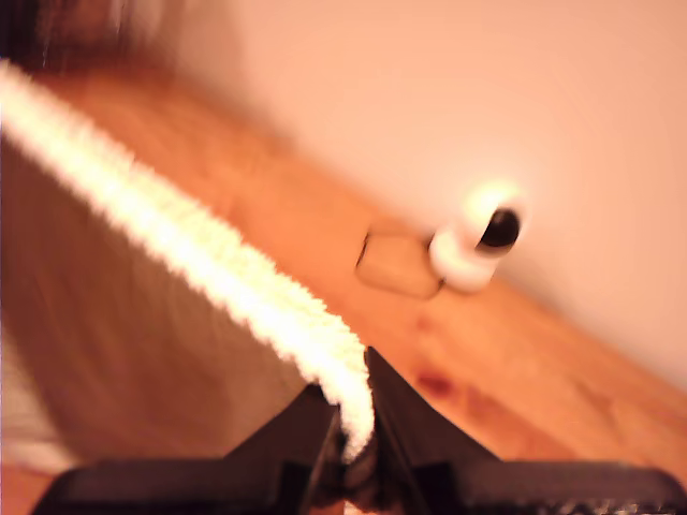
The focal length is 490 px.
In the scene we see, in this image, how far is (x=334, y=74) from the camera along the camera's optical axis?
0.65m

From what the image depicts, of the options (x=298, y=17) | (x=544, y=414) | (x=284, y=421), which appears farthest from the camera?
(x=298, y=17)

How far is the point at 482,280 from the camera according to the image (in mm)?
616

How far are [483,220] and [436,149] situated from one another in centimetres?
12.2

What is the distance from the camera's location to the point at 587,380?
57.9 centimetres

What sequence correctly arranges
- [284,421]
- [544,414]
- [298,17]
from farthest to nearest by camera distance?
[298,17] > [544,414] > [284,421]

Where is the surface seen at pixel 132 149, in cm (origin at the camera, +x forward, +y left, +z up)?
(58.0, 25.7, 12.8)

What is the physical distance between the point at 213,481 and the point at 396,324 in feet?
1.58

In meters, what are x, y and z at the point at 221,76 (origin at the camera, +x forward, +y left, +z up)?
(0.720, 0.188, 0.266)

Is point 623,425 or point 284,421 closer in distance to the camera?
point 284,421

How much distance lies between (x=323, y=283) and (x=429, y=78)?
293 millimetres

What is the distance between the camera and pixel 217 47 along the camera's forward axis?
70.1cm

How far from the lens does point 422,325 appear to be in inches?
21.33

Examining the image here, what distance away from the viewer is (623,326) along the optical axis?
0.67m

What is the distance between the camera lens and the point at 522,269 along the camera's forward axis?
69.0cm

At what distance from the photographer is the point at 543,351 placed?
0.59 meters

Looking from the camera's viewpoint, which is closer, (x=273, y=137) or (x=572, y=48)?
(x=572, y=48)

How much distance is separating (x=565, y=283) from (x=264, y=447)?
26.52 inches

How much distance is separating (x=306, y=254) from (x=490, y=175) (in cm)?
27.0

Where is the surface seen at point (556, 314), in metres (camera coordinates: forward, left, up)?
(0.653, -0.275, -0.077)

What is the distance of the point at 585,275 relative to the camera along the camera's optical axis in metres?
0.66

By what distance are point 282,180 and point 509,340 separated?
34.8 cm
